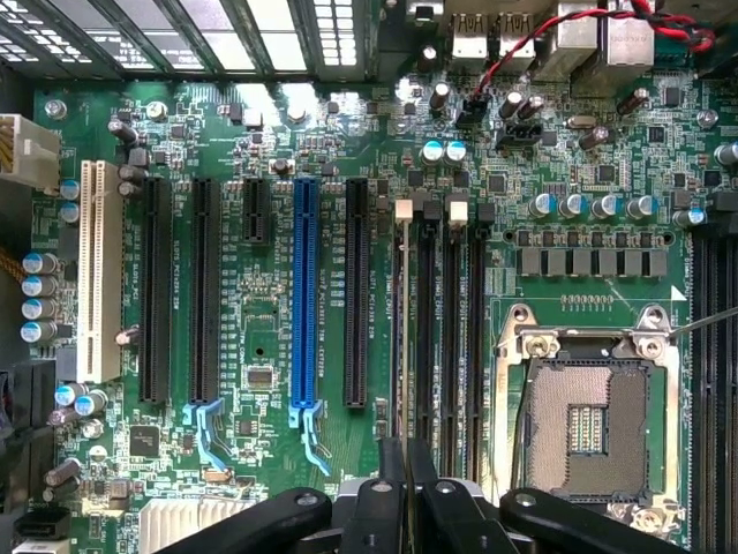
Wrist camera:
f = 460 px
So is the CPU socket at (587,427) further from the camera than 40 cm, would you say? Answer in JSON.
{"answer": false}
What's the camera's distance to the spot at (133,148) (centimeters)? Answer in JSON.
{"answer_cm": 18.8}
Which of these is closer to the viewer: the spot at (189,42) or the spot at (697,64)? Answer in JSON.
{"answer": "spot at (189,42)"}
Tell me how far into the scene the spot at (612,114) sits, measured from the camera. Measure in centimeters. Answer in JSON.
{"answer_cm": 19.0}
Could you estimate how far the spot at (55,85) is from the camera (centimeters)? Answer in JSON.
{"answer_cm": 18.9}
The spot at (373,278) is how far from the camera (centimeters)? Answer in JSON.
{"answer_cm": 18.9}
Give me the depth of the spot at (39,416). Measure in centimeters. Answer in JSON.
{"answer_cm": 17.8}
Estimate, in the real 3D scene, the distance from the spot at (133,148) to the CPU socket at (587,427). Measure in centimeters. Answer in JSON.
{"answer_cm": 22.2}
